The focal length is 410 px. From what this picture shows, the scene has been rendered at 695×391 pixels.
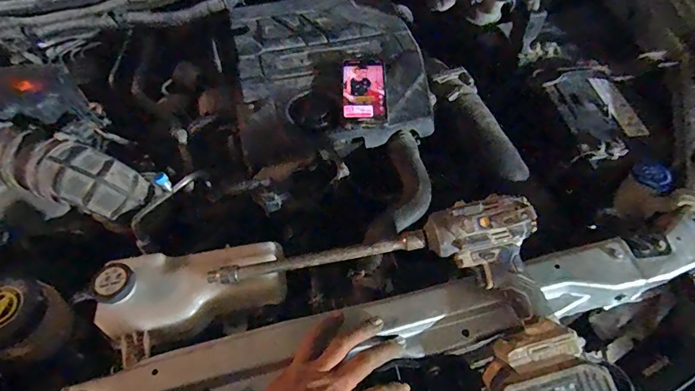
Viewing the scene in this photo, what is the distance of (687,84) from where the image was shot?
70.2cm

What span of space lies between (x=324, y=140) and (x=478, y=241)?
299mm

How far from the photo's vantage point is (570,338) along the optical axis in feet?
1.46

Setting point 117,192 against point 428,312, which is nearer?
point 428,312

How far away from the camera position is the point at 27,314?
1.642ft

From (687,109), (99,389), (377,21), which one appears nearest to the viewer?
(99,389)

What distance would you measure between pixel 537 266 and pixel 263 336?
35.1 cm

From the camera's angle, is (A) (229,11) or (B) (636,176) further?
(A) (229,11)

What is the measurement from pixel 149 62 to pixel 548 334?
2.860 ft

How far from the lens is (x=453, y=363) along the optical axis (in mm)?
486

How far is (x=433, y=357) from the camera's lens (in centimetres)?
48.6

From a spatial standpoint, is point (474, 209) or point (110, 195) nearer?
point (474, 209)

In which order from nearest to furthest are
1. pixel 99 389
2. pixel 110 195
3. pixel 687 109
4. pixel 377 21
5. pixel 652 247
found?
pixel 99 389 < pixel 652 247 < pixel 110 195 < pixel 687 109 < pixel 377 21

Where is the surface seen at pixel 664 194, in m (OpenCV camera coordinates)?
(0.460, -0.002, 0.597)

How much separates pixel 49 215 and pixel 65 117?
17.8cm

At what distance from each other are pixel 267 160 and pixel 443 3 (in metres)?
0.54

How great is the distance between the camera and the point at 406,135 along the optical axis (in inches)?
26.36

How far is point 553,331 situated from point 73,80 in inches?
33.87

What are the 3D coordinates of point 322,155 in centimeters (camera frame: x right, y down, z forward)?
(-4.1, -6.5, 66.8)

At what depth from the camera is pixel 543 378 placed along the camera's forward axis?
0.44 metres

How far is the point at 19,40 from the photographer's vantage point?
0.85 meters

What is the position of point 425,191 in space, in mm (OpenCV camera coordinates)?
(119, -6, 626)

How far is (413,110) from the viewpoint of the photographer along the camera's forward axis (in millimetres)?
682
